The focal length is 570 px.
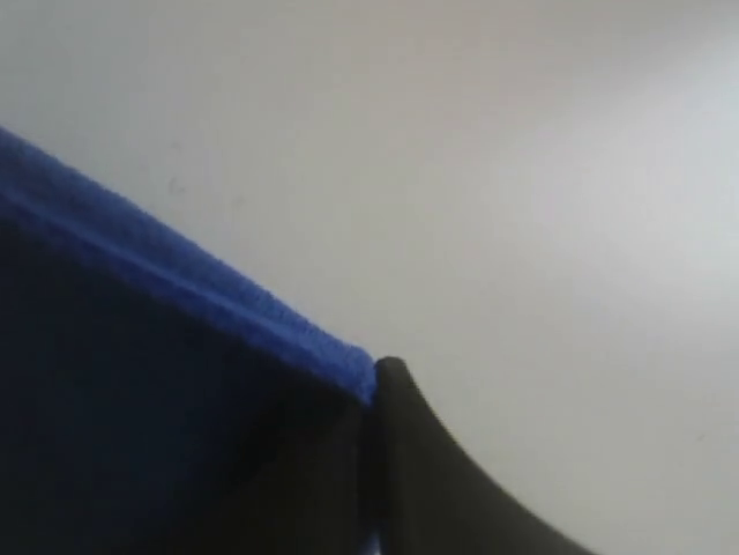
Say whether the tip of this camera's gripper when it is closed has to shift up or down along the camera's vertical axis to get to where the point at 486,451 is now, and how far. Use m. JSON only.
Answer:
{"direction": "down", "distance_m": 0.074}

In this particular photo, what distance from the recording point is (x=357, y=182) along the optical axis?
29.6 cm

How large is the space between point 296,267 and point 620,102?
0.754 feet

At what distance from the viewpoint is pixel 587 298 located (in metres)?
0.337

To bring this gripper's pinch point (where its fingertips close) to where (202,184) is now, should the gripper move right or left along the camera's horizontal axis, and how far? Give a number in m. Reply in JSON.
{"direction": "left", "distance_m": 0.078}

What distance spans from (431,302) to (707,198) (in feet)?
0.684

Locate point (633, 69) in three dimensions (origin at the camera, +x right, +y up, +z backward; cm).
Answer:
(16.7, 11.5, -36.2)

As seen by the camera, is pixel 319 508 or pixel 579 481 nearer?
pixel 319 508

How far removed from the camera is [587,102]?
0.348 meters

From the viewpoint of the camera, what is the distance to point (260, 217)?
27.8 centimetres

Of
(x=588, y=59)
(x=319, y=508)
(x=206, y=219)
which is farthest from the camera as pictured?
(x=588, y=59)

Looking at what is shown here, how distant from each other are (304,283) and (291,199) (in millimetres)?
43

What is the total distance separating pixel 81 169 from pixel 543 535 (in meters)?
0.249

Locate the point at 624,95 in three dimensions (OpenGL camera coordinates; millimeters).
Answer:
(159, 98, -358)

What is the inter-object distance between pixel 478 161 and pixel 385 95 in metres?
0.064

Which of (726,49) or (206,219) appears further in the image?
(726,49)

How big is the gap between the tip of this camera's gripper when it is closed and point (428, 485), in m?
0.047

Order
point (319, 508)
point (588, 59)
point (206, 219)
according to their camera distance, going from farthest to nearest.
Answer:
point (588, 59) → point (206, 219) → point (319, 508)

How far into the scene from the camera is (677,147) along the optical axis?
36.8cm

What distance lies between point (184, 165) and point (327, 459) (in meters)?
0.218

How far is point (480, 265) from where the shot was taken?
1.036 ft

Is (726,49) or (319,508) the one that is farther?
(726,49)

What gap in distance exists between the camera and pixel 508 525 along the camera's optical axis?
6.4 cm

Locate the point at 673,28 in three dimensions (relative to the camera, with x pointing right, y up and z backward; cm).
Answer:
(19.9, 14.6, -37.5)

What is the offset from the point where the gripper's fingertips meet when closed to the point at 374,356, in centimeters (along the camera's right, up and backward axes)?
(0.4, -2.1, -17.1)

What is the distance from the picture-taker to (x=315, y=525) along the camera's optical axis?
0.063 metres

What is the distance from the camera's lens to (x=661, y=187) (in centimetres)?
36.2
